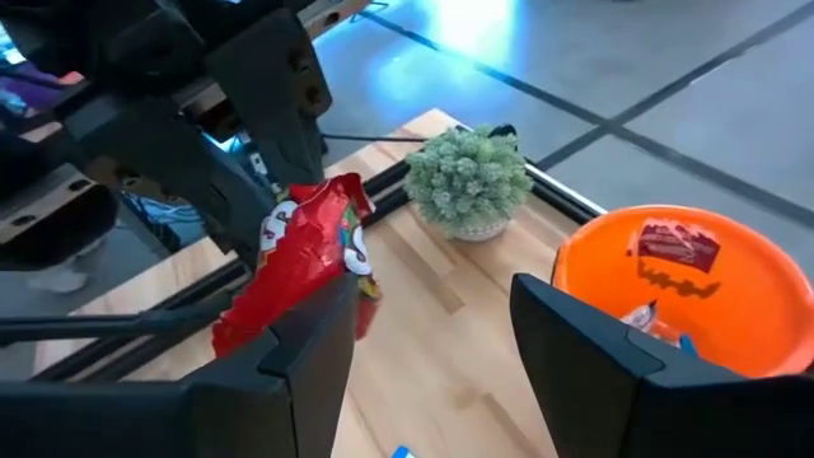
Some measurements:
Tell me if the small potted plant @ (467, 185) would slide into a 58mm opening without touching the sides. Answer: no
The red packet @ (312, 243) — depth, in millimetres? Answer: approx. 103mm
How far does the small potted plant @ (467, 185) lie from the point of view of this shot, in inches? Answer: approx. 18.4in
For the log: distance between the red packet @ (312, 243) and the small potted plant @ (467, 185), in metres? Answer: approx. 0.381m
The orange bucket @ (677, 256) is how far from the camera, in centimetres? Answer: approx. 37.4cm
